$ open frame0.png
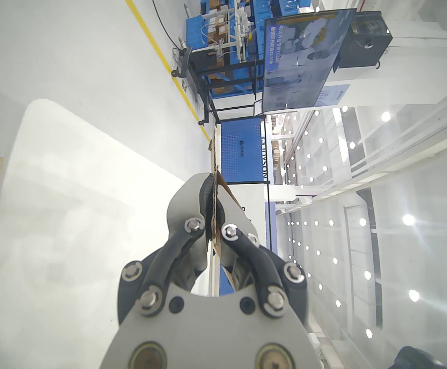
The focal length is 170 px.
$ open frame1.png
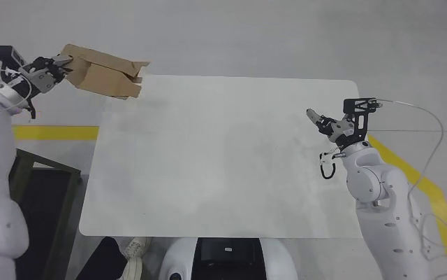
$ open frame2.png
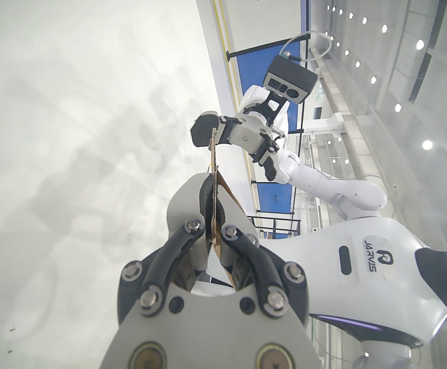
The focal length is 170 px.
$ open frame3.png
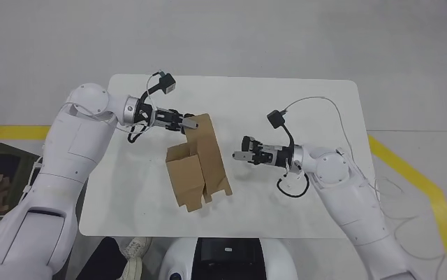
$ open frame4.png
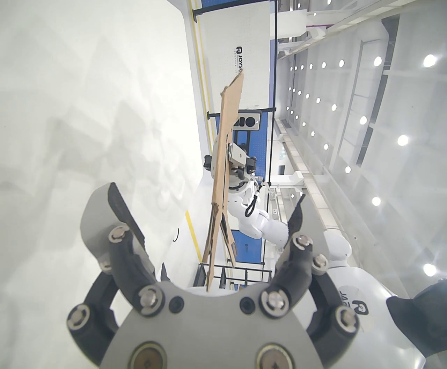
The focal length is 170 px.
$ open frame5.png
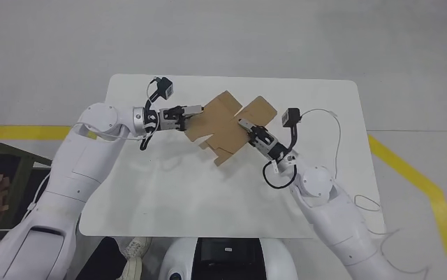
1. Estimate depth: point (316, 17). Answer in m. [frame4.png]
3.48 m
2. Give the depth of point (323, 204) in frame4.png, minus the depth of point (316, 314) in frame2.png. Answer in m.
4.76 m
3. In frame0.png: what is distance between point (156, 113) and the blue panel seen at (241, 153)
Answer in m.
2.47 m
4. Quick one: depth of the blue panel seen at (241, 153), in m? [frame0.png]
3.74 m
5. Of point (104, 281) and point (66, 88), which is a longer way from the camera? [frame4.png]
point (66, 88)
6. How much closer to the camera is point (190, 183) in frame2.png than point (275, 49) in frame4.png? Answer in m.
2.35 m
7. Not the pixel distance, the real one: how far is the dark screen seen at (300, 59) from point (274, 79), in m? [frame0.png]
0.36 m
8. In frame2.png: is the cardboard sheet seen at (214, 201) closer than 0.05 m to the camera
nope
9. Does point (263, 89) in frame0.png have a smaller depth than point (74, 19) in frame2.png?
nope
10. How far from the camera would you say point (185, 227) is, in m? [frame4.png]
2.18 m
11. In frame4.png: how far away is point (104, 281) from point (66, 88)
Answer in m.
0.24 m
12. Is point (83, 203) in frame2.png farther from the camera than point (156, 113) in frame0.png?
nope
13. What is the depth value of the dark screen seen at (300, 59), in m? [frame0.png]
1.81 m
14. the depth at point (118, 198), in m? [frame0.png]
0.33 m
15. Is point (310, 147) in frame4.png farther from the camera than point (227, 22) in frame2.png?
yep
